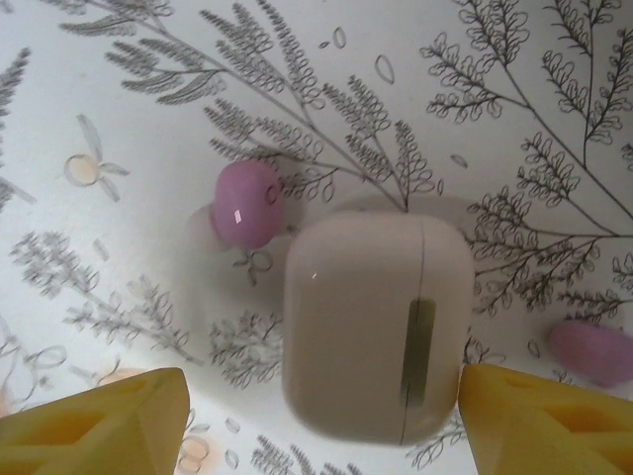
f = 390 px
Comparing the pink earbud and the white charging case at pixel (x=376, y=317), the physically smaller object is the pink earbud.
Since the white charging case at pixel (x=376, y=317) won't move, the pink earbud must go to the right in the image to meet it.
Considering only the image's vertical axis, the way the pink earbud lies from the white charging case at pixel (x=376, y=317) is up.
